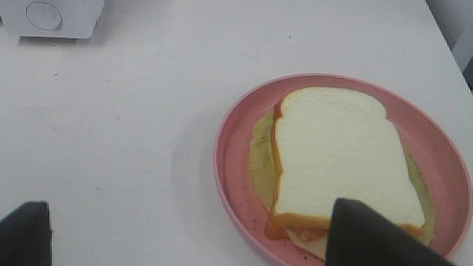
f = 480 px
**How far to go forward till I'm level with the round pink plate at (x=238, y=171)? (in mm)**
269

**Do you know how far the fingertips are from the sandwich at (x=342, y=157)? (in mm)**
283

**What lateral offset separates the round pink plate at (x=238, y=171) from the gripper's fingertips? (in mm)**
48 to the right

